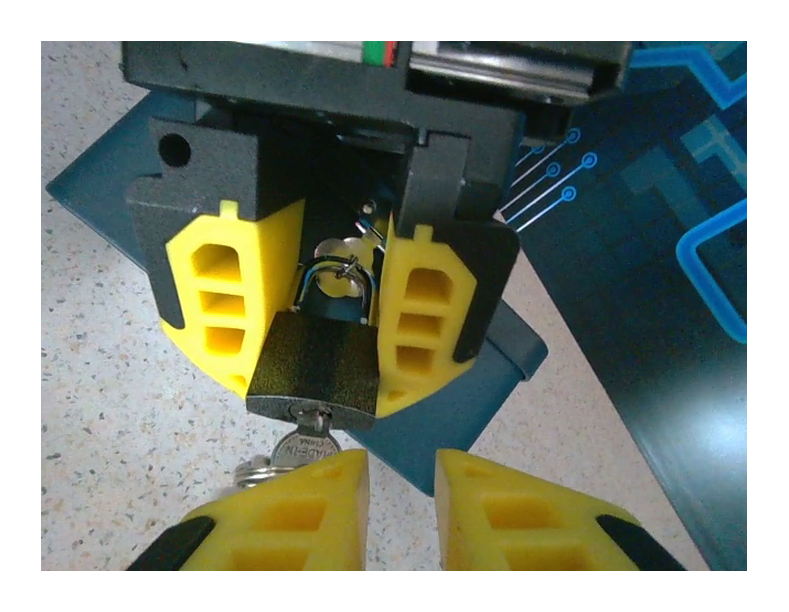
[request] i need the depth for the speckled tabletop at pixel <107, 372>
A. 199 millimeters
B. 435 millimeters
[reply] A
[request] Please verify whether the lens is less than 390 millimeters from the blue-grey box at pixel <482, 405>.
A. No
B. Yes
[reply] B
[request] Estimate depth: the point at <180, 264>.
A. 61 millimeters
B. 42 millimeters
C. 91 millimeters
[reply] C
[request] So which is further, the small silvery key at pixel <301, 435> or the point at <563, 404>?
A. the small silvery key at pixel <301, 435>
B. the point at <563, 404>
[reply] B
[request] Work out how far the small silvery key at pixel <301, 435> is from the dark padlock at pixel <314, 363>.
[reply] 18 millimeters
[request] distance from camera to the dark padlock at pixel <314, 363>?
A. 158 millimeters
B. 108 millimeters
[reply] B
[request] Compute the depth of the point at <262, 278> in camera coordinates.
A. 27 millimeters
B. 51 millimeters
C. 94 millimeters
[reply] C
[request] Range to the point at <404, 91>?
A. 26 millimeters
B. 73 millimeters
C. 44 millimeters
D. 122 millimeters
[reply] B
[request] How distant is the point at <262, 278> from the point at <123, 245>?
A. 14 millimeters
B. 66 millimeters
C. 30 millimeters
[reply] B
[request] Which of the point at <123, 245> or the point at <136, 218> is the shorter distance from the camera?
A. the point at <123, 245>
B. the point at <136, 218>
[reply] B
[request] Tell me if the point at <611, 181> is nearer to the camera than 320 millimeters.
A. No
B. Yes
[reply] A
